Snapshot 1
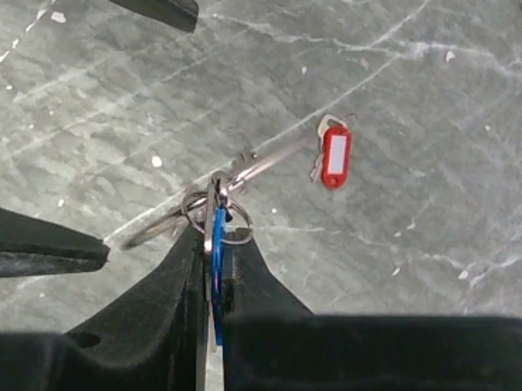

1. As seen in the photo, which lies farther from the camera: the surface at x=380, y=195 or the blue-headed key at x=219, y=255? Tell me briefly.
The surface at x=380, y=195, I'd say.
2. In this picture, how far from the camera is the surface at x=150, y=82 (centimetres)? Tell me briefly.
The depth is 37.2 cm.
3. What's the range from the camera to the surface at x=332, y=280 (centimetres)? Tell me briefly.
It's roughly 45.4 cm from the lens.
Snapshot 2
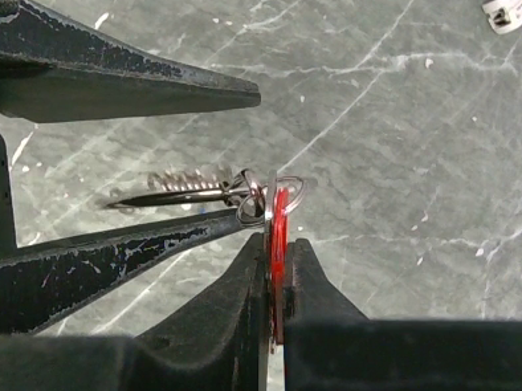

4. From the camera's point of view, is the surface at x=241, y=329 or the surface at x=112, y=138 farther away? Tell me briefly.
The farther one is the surface at x=112, y=138.
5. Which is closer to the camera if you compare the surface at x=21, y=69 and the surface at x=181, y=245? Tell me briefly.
The surface at x=21, y=69 is nearer.
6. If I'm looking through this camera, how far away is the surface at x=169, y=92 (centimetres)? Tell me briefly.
Maybe 14.5 cm.
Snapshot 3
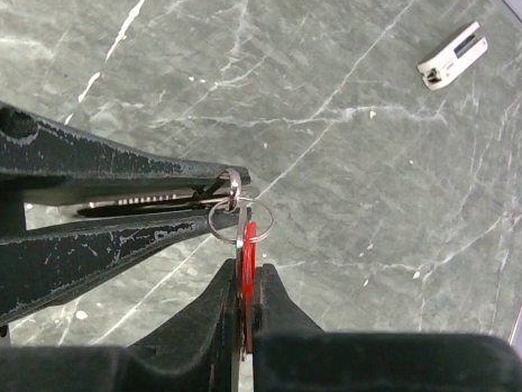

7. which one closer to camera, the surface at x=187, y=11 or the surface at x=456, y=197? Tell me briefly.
Looks like the surface at x=187, y=11.
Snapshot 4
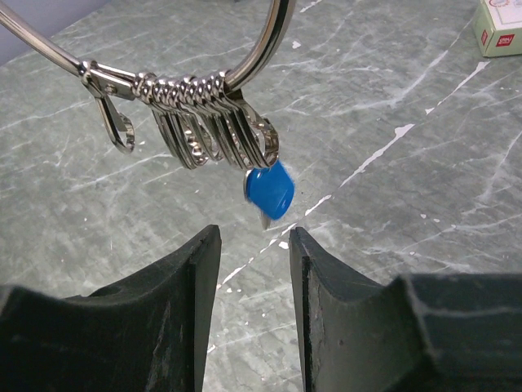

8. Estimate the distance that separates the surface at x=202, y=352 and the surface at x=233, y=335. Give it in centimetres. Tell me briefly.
Approximately 15.8 cm.
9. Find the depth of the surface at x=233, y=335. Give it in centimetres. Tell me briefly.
Depth: 25.3 cm.
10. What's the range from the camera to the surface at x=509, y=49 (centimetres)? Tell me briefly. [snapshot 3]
The surface at x=509, y=49 sits about 61.0 cm away.
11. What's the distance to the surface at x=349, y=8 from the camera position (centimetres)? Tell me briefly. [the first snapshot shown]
About 42.6 cm from the camera.
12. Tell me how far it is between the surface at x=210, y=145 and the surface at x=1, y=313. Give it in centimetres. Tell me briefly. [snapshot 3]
~33.1 cm
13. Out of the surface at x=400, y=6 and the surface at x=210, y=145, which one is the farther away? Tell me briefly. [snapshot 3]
The surface at x=400, y=6, it's more distant.
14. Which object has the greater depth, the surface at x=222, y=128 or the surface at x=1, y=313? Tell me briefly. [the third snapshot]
The surface at x=222, y=128 is more distant.
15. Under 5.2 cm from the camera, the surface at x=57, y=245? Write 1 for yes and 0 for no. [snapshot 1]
0
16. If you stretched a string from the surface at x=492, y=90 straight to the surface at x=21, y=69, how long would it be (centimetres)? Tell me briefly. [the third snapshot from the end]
They're about 49.7 cm apart.
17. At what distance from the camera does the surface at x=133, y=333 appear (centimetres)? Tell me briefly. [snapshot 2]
38.8 cm from the camera.
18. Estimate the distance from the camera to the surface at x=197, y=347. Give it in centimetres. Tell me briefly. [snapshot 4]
I'd say 10.0 cm.
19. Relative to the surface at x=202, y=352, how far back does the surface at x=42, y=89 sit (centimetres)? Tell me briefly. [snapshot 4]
It's 34.0 cm farther away.
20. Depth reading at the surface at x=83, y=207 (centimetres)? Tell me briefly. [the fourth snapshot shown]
About 33.7 cm.
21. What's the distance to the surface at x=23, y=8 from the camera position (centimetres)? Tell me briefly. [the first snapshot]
The depth is 33.3 cm.
